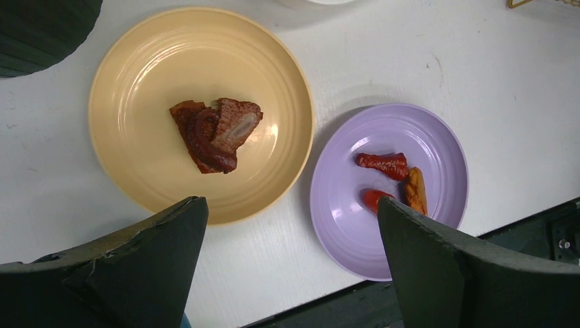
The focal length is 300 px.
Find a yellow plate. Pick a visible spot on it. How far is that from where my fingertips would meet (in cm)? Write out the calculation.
Where the fingertips would meet: pixel (291, 203), depth ~ 14.9 cm
Yellow plate: pixel (137, 82), depth ~ 26.8 cm
Forward = object depth - fingertip depth = 26.8 - 14.9 = 11.9 cm
Right of the fingertips ~ -14.2 cm
Down from the fingertips ~ -9.6 cm
Distance = sqrt(forward**2 + right**2 + down**2) = sqrt(11.9**2 + (-14.2)**2 + (-9.6)**2) = 20.9 cm
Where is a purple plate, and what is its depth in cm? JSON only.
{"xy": [343, 206], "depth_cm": 34.3}
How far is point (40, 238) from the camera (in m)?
0.272
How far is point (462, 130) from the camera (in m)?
0.373
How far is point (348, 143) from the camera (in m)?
0.329
